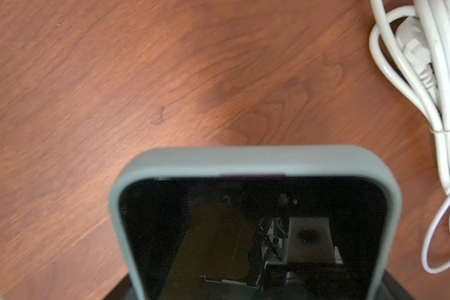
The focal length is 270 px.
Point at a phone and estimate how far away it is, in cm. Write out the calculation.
Position in the image: (255, 234)
Edge pixels: (121, 248), (389, 248)
Size in pixels = 389 − 121 = 268 px
Actual size ≈ 7.5 cm
Distance = focal length × actual size ÷ size in pixels = 270 × 7.5 ÷ 268 = 7.6 cm
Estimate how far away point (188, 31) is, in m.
0.183
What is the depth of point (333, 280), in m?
0.084
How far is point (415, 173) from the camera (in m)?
0.248
